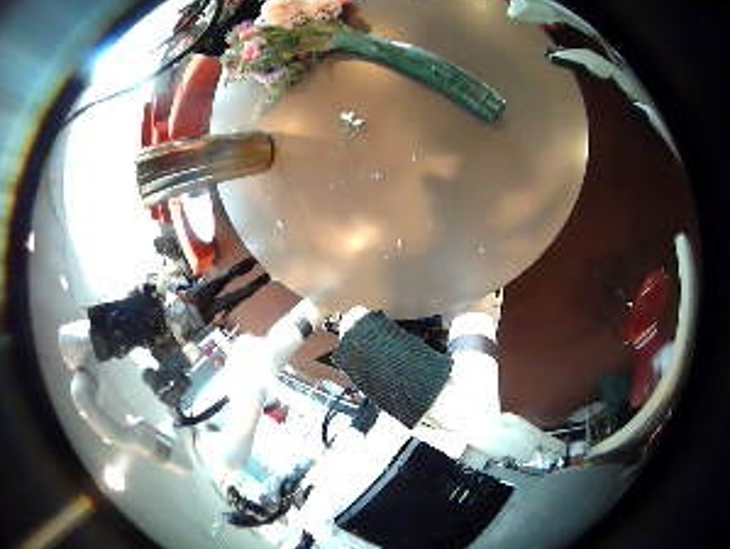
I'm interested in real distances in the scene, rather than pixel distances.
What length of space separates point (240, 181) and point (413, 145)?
1.560ft

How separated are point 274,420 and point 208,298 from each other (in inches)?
122.35

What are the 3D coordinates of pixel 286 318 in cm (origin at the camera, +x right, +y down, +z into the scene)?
(-22.3, 12.6, 49.6)

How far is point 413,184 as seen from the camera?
262mm

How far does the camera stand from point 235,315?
12.670 feet

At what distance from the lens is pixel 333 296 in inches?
18.99

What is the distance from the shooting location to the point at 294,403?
350.0 centimetres

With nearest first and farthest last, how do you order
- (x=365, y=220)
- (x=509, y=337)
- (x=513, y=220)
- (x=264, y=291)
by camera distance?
(x=513, y=220) → (x=365, y=220) → (x=509, y=337) → (x=264, y=291)

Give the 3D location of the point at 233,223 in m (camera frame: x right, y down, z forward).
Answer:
(-0.458, -0.178, 0.541)

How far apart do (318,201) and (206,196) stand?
1.530m

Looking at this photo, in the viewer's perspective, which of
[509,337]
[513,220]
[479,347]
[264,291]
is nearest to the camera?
[513,220]

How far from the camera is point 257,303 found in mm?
2708

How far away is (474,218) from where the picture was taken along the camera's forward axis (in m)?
0.246

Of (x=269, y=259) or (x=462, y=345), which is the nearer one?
(x=462, y=345)

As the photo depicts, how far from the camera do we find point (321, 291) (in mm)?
495

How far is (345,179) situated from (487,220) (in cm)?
24.5

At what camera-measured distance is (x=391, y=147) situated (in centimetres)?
24.6

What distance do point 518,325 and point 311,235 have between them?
1.404m

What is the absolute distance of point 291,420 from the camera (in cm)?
295.5

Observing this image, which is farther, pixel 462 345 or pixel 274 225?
pixel 274 225

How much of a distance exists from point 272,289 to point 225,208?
6.098 feet

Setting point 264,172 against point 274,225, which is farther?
point 274,225

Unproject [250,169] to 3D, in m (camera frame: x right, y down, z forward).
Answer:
(-0.241, -0.221, 0.314)
